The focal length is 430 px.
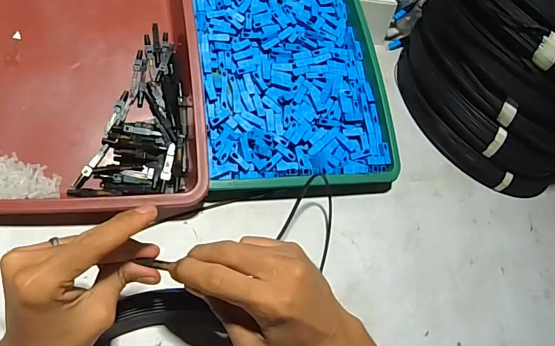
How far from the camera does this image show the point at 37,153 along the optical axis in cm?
39.4

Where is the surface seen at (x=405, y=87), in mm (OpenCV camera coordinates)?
(197, -122, 611)

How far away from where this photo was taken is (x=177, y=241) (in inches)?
15.76

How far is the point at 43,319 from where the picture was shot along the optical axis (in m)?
0.21

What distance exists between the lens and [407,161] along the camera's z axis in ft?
1.77

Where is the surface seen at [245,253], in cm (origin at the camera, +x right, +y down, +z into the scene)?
(-2.0, 5.2, 27.5)

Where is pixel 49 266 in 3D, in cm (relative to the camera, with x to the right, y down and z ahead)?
(-12.1, 5.2, 20.5)

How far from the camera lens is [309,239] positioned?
43.6cm

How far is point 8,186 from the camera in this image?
0.36 metres

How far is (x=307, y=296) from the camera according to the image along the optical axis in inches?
10.77

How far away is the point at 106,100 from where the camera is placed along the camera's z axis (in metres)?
0.43

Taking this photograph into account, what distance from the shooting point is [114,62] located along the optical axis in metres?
0.44
